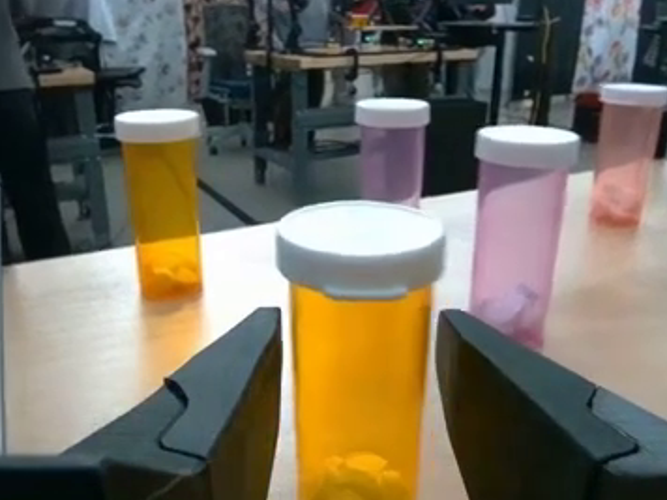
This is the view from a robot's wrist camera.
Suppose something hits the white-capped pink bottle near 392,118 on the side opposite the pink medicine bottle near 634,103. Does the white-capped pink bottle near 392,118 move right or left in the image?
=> right
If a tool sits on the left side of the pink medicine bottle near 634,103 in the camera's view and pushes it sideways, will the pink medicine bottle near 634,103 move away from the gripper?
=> yes
